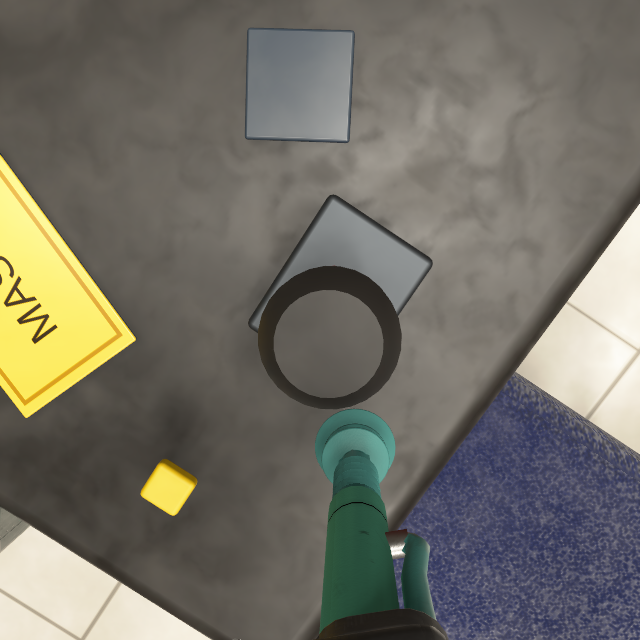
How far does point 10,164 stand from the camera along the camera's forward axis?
32.6 cm

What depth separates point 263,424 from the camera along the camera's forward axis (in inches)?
13.39

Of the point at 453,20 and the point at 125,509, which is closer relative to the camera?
the point at 453,20

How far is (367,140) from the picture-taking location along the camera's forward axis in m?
0.313

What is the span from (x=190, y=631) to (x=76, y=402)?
1.084 m

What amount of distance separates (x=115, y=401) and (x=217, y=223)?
5.06 inches

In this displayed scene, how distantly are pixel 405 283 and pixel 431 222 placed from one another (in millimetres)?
42

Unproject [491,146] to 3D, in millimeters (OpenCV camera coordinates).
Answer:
(97, -98, 309)

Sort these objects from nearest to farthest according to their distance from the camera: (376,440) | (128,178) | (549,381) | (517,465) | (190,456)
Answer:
(376,440)
(128,178)
(190,456)
(517,465)
(549,381)

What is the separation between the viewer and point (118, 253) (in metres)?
0.330

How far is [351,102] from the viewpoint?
308mm

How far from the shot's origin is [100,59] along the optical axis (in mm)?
314

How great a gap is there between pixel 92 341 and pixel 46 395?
0.153ft

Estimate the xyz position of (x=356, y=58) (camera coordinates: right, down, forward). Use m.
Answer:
(0.020, -0.146, 0.307)

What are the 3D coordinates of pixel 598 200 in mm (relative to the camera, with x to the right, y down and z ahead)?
(157, -68, 310)

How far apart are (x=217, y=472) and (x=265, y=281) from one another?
0.125 metres

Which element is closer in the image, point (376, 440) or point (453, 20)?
point (376, 440)

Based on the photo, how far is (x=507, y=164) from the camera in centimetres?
31.0

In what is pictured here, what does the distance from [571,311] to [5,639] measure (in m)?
1.419

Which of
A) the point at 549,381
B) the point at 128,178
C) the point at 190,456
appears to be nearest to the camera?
the point at 128,178

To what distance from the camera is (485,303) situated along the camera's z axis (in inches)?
12.68

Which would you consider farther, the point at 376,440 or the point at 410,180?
the point at 410,180

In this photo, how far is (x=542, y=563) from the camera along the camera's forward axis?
56.5cm
